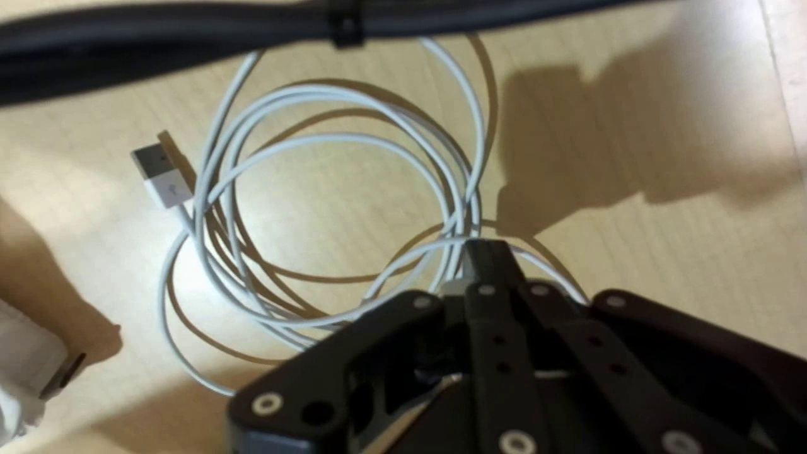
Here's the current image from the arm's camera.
Please report the distance between the lens and the plug. In m, please. Number only. -> 0.186
The plug — real length? In m, please. Number only. -> 0.026
